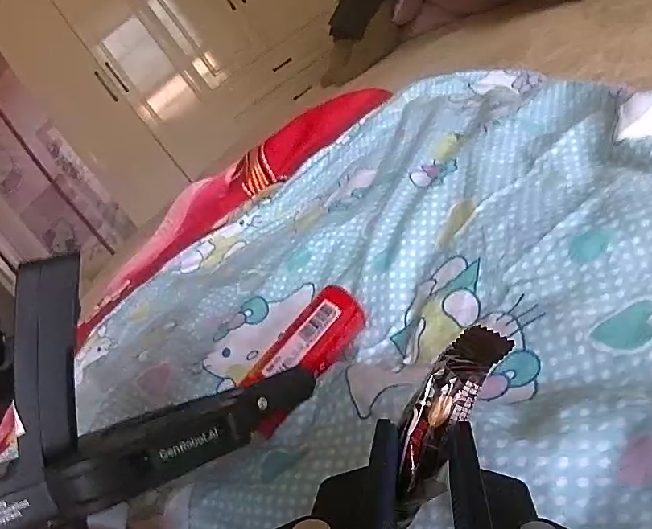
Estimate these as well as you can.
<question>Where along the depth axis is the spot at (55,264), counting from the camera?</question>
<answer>Around 18.0cm.</answer>
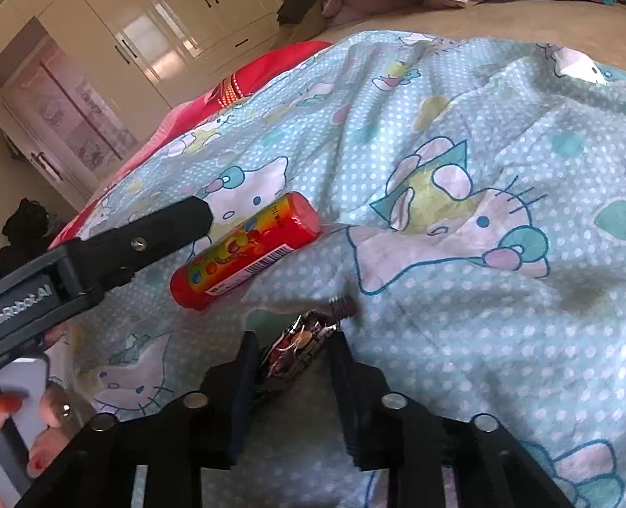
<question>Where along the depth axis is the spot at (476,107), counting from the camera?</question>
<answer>Around 16.2cm.</answer>
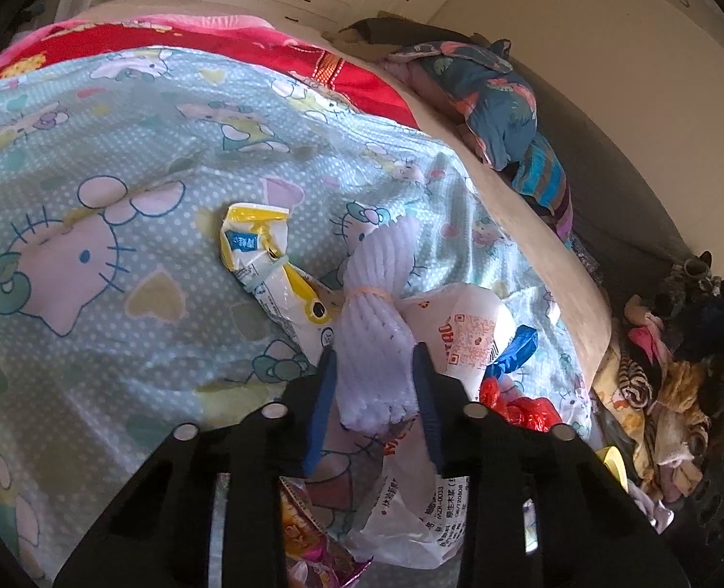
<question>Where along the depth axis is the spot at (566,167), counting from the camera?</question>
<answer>Around 123.1cm.</answer>
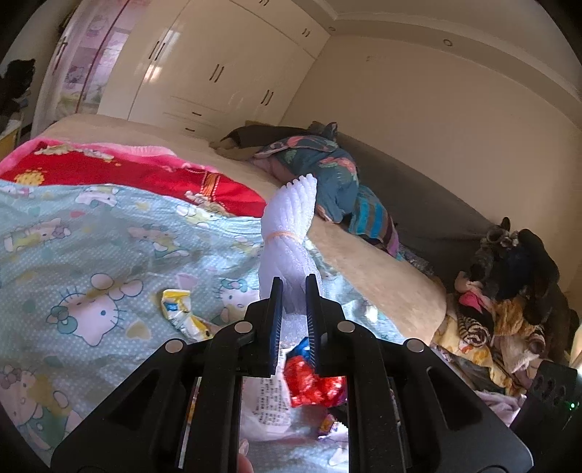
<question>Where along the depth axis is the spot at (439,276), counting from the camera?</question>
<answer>Around 133.4cm.</answer>
